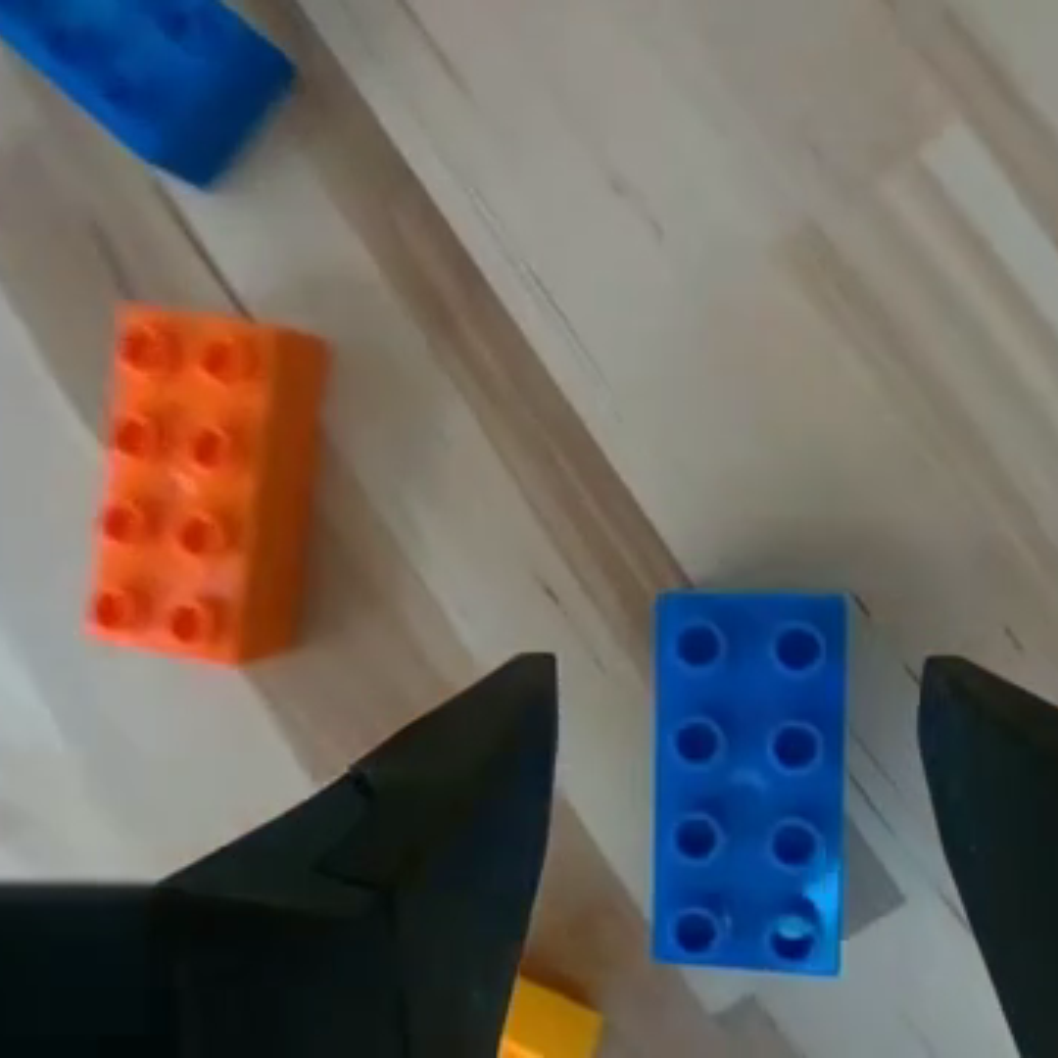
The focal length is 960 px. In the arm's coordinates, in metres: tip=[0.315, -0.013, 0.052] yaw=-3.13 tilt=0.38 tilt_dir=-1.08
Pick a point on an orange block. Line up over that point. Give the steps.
Orange block: pixel (204, 483)
Spot straight below the gripper: (781, 655)
Error right in the picture ≈ -0.102 m
Error up in the picture ≈ 0.028 m
Picture right, in the arm's axes = (cos(yaw), sin(yaw)) = (cos(-3.13), sin(-3.13)) = (-1.000, -0.012)
Picture up, in the arm's axes = (-sin(yaw), cos(yaw)) = (0.012, -1.000)
Move = error right · picture right + error up · picture up = -0.102 · (-1.000, -0.012) + 0.028 · (0.012, -1.000) = (0.102, -0.027) m
Target = tip + move = (0.315, -0.013) + (0.102, -0.027) = (0.417, -0.040) m
Length of the move = √(0.102² + (-0.027)²) = 0.106 m
Already lined up (within 0.02 m)? 0.106 ≥ 0.02, so no
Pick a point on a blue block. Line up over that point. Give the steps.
Blue block: pixel (747, 771)
Spot straight below the gripper: (781, 655)
Error right in the picture ≈ -0.005 m
Error up in the picture ≈ -0.019 m
Picture right, in the arm's axes = (cos(yaw), sin(yaw)) = (cos(-3.13), sin(-3.13)) = (-1.000, -0.012)
Picture up, in the arm's axes = (-sin(yaw), cos(yaw)) = (0.012, -1.000)
Move = error right · picture right + error up · picture up = -0.005 · (-1.000, -0.012) + (-0.019) · (0.012, -1.000) = (0.005, 0.019) m
Target = tip + move = (0.315, -0.013) + (0.005, 0.019) = (0.320, 0.006) m
Length of the move = √(0.005² + 0.019²) = 0.01965 m
Already lined up (within 0.02 m)? 0.01965 < 0.02, so yes
